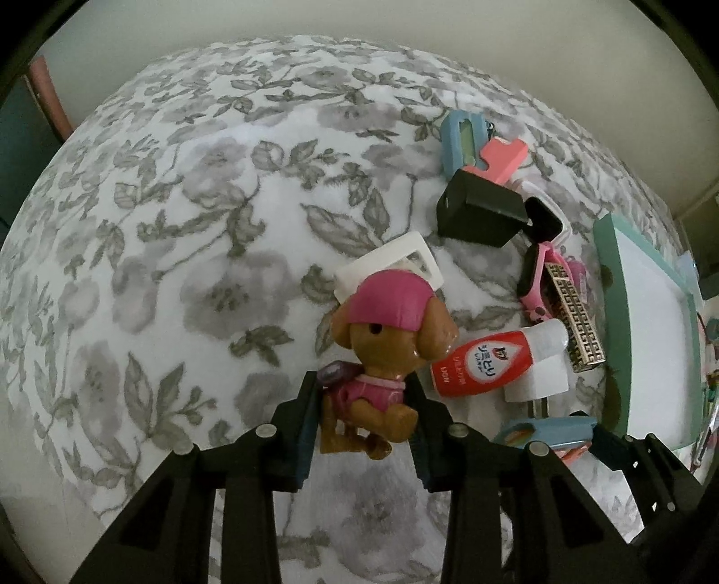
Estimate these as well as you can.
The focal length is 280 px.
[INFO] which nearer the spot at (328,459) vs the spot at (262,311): the spot at (328,459)
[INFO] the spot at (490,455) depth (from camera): 6.6 centimeters
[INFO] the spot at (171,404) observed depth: 12.9 centimeters
